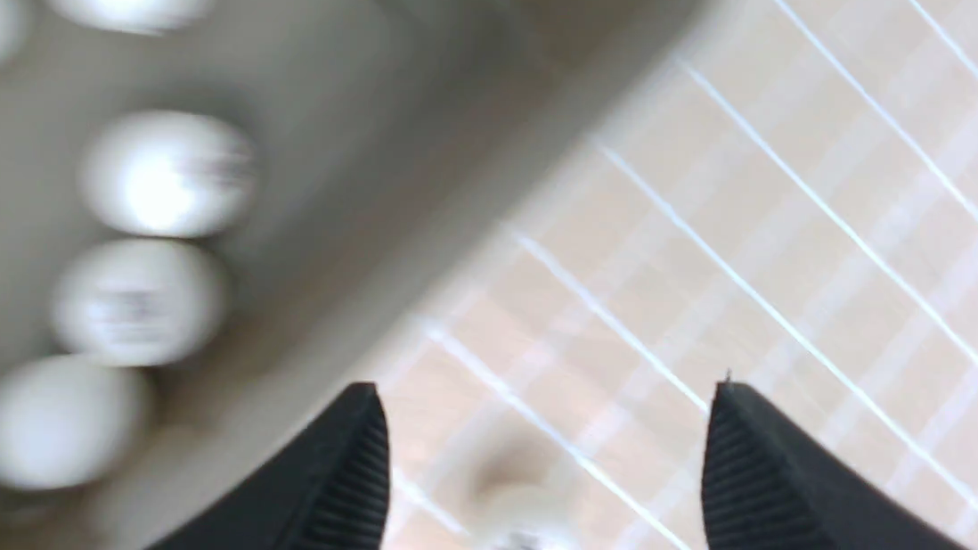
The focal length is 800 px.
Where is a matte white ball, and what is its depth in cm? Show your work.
Pixel: (142, 290)
Opposite edges: (52, 302), (227, 302)
Span in pixels = 227 - 52 = 175 px
True span ≈ 5.8 cm
Depth = focal length × true span / span in pixels = 800 × 5.8 / 175 = 26.5 cm
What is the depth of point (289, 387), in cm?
20.8
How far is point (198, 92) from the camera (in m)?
0.288
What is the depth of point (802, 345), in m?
0.337
